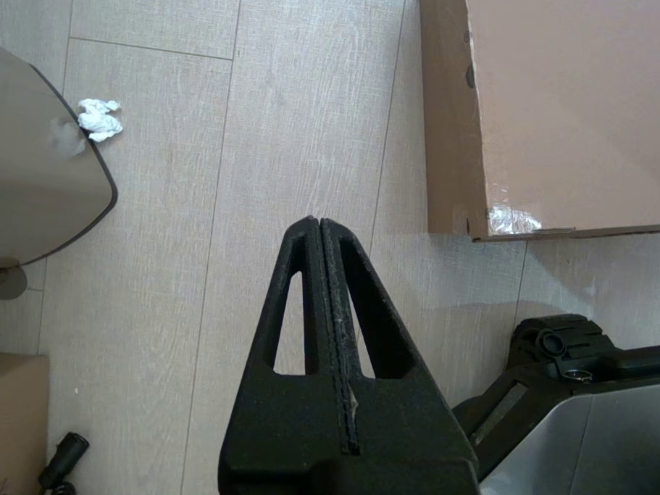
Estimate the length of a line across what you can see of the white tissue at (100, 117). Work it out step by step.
Actual span ≈ 5.3 cm
Endpoints: (100, 100), (100, 141)
Apparent span = 141 - 100 = 41 px
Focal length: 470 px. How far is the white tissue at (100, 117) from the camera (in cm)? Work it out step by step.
Distance = focal length * actual span / apparent span = 470 * 5.3 / 41 = 60.8 cm
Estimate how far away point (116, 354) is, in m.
0.66
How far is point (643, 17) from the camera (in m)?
0.48
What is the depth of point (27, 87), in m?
0.50
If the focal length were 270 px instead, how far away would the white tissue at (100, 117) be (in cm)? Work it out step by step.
Distance = focal length * actual span / apparent span = 270 * 5.3 / 41 = 34.9 cm
